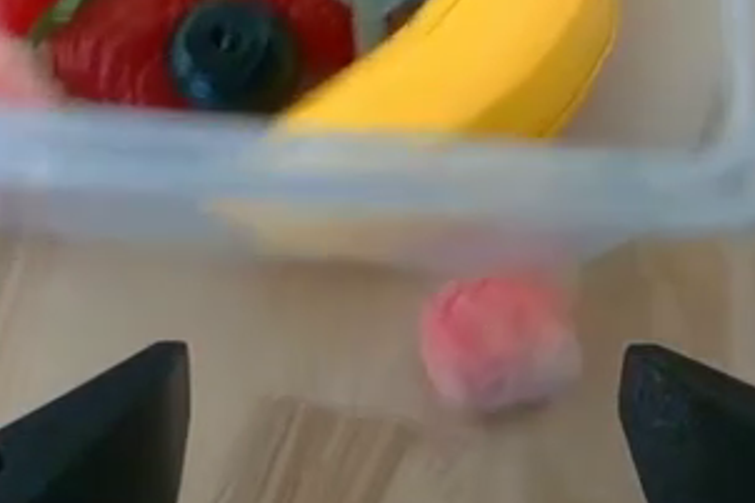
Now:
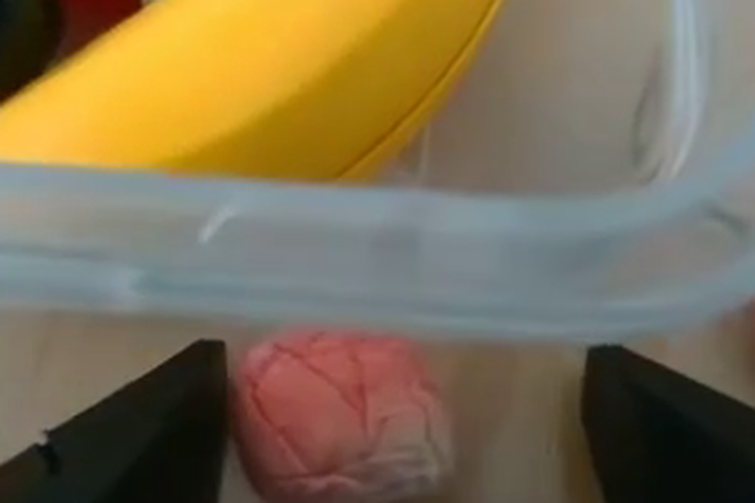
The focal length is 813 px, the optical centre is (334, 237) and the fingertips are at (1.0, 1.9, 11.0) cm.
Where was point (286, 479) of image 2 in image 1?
[468, 376]
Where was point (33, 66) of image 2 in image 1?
[287, 99]
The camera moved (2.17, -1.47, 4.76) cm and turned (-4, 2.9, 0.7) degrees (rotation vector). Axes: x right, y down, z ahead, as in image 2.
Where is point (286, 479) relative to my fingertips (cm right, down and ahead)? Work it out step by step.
Same point in image 1: (468, 376)
Lens distortion: small
Corrected for the turn = (468, 376) rotated by (4, -2.9, -0.7) degrees = (426, 316)
Disparity in y = 316 - 479 = -163 px
Pixels from centre = 316 - 237 = 79 px
Depth = (focal length × move down - pixels from centre × move ahead) / disparity = (813 × (-1.47) - 79 × 4.76) / (-163) = (-1195.11 - 376.04) / (-163) = -1571.15 / (-163) = 9.6 cm
Right of the camera = (x - centre x) × depth / focal length = (286 - 334) × 9.6 / 813 = -0.6 cm
Down from the camera = (y - centre y) × depth / focal length = (479 - 237) × 9.6 / 813 = 2.9 cm
Offset = (right, down, depth) - fingertips = (-0.6, 2.9, 9.6) - (1.0, 1.9, 11.0) = (-1.6, 1.0, -1.4) cm
Between the fingers? yes
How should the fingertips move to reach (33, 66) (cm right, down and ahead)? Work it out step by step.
Same point in image 1: (287, 99)
Lens distortion: small
Corrected for the turn = (287, 99) rotated by (4, -2.9, -0.7) degrees = (242, 40)
Disparity in x = 242 - 33 = 209 px
Pixels from centre = 242 - 334 = -92 px
Depth = (focal length × move right - pixels from centre × move ahead) / disparity = (813 × 2.17 - (-92) × 4.76) / 209 = (1764.21 - (-437.92)) / 209 = 2202.13 / 209 = 10.5 cm
Right of the camera = (x - centre x) × depth / focal length = (33 - 334) × 10.5 / 813 = -3.9 cm
Down from the camera = (y - centre y) × depth / focal length = (66 - 237) × 10.5 / 813 = -2.2 cm
Offset = (right, down, depth) - fingertips = (-3.9, -2.2, 10.5) - (1.0, 1.9, 11.0) = (-4.9, -4.1, -0.5) cm
Between the fingers? no
